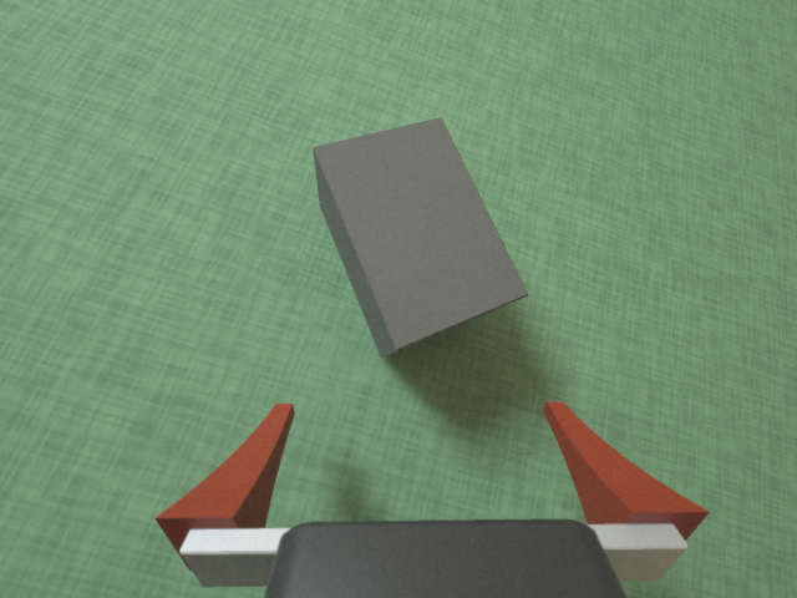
Which way to the spot at 488,455 from the tool tip, left or right? right
Estimate how far the spot at 87,202 sits to the left or right of the gripper tips. Give it in cm. 17.1 to the left
How far away is the box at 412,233 from the hand's fingertips? Give it in cm. Just the number. 7.4
